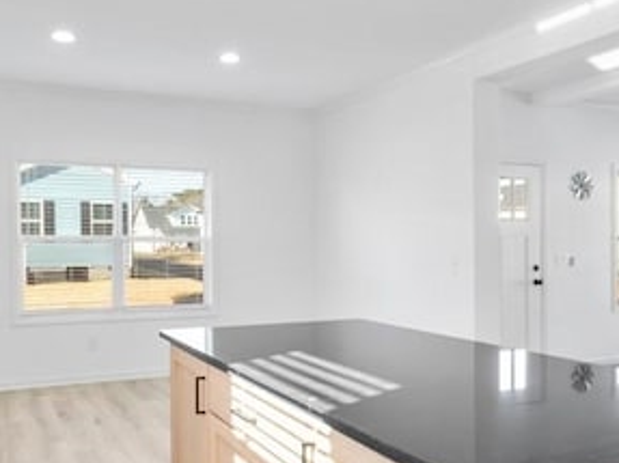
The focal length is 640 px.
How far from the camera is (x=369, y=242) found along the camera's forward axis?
6.12 meters

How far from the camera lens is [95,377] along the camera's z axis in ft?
19.3

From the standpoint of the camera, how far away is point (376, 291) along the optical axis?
6024 mm

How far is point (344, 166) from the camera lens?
6.51 m

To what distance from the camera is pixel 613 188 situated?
22.6 feet

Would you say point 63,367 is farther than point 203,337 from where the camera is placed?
Yes

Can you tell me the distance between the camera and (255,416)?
198 centimetres

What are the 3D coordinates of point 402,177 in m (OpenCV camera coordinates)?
(0.80, -0.48, 5.66)

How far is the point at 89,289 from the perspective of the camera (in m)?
5.96

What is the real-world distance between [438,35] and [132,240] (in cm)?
343

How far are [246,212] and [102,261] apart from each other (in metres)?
1.56

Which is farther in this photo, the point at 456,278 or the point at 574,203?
the point at 574,203

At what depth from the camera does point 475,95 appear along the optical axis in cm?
477

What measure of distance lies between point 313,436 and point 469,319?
133 inches

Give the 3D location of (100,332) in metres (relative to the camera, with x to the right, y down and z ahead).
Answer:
(-1.98, 0.95, 5.91)

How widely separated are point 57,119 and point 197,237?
1.77 m

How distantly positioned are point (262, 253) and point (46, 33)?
326 centimetres

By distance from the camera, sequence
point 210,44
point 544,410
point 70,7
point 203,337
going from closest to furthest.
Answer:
point 544,410 < point 203,337 < point 70,7 < point 210,44

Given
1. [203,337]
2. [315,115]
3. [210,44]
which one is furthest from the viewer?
[315,115]

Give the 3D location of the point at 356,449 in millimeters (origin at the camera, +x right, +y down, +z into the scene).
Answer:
(104, 496, 1471)

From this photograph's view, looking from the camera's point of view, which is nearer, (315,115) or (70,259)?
(70,259)

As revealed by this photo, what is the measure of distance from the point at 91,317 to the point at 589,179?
516 centimetres

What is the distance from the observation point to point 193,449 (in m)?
2.57
